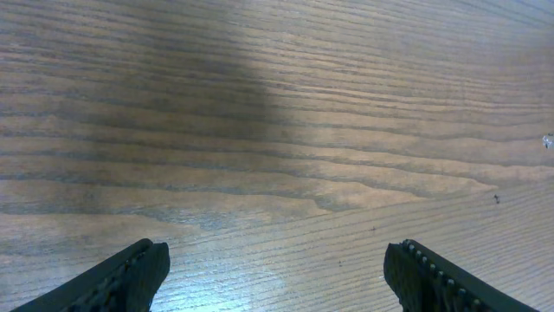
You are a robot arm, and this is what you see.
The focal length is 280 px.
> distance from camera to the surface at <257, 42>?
Along the camera's viewing axis, the surface at <257, 42> is 19.8 centimeters out.
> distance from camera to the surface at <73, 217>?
Along the camera's viewing axis, the surface at <73, 217> is 14.3 centimeters out.
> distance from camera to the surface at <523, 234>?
Along the camera's viewing axis, the surface at <523, 234> is 28.6 centimeters out.
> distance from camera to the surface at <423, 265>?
Along the camera's viewing axis, the surface at <423, 265> is 8.0 centimeters out.
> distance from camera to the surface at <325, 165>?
Along the camera's viewing axis, the surface at <325, 165> is 20.6 centimeters out.
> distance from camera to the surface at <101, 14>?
Along the camera's viewing axis, the surface at <101, 14> is 16.1 centimeters out.
